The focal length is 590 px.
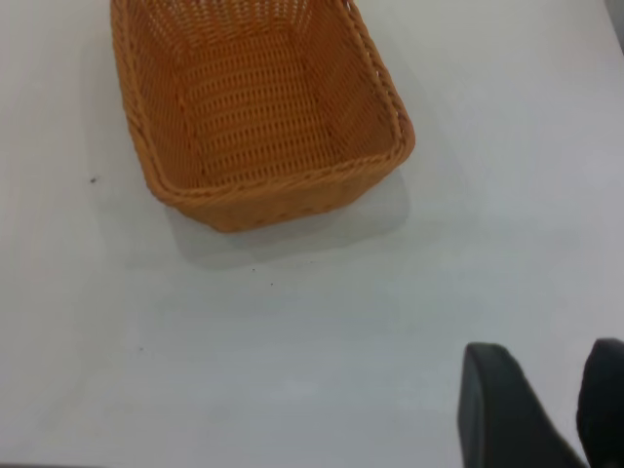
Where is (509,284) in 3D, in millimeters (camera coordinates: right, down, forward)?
(159, 36, 468)

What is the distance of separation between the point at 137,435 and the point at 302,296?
0.154 metres

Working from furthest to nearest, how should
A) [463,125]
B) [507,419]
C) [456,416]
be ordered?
[463,125] → [456,416] → [507,419]

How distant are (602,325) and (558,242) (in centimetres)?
7.4

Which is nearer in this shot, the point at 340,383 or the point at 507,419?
the point at 507,419

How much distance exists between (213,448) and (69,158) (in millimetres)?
294

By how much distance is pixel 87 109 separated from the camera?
0.568 meters

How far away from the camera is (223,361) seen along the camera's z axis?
1.442 feet

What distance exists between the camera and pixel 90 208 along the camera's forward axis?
0.511 m

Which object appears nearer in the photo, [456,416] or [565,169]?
[456,416]

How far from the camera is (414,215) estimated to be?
1.646ft

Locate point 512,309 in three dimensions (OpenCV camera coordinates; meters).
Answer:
(0.157, 0.054, 0.457)

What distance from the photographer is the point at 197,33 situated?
587 millimetres

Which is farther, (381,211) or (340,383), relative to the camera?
(381,211)

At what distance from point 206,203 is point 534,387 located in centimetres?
26.5

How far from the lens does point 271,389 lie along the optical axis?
1.404 ft

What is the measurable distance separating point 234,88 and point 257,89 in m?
0.022

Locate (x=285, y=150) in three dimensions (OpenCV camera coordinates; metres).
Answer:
(-0.019, -0.079, 0.532)

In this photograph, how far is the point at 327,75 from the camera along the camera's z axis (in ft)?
1.788

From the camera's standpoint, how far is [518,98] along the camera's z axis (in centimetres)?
56.6

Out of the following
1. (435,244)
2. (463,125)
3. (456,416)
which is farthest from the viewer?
(463,125)

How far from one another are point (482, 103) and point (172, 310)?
0.343 meters

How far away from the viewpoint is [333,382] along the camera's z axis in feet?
1.410
